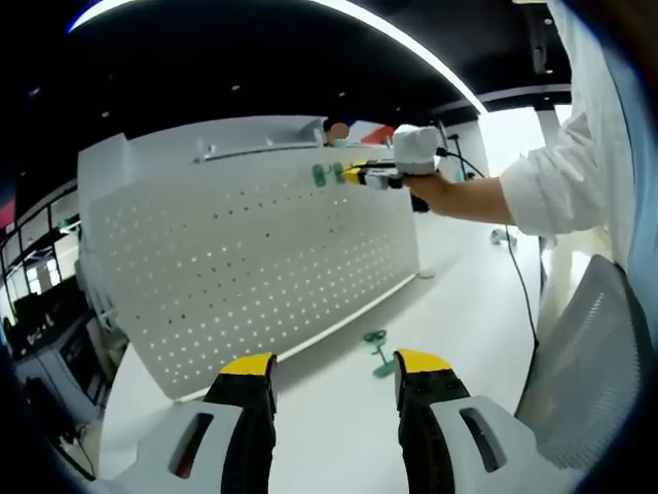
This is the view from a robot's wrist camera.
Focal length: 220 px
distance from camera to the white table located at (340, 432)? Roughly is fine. 20 centimetres
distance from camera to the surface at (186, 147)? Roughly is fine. 208 centimetres
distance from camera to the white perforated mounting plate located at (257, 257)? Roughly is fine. 35 centimetres
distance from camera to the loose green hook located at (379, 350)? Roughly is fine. 35 centimetres
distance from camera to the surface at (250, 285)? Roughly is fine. 34 centimetres
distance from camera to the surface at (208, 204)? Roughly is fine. 29 centimetres
